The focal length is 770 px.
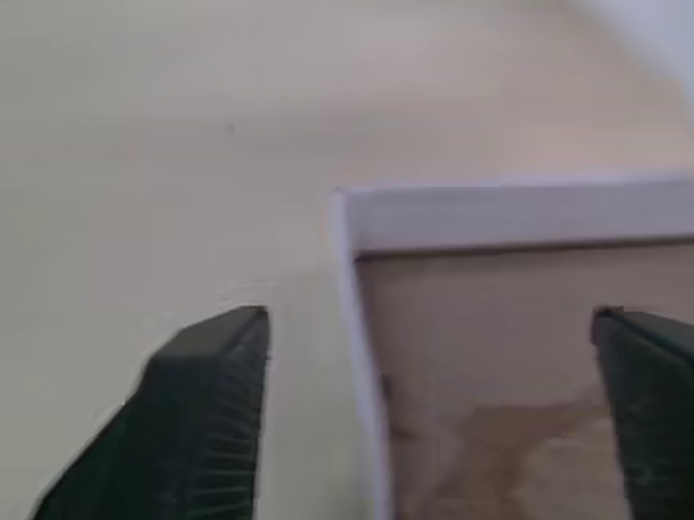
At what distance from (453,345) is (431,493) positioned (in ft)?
0.097

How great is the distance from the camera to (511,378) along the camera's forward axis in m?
0.138

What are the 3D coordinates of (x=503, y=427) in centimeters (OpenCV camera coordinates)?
(2.7, 2.9, 13.1)

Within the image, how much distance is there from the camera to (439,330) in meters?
0.143

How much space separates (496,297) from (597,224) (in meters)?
0.027

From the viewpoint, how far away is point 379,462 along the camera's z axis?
0.122 meters

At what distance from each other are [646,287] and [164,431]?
112 mm

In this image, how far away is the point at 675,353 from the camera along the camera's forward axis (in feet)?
0.254

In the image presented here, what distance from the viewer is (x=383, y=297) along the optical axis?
147 millimetres

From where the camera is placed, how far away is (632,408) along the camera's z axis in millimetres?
89

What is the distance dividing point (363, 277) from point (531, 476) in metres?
0.049

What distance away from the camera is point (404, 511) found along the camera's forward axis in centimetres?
11.9

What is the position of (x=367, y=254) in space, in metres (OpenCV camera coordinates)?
(0.004, -0.001, 0.153)

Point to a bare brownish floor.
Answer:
(587, 439)

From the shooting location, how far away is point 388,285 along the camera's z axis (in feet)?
0.488
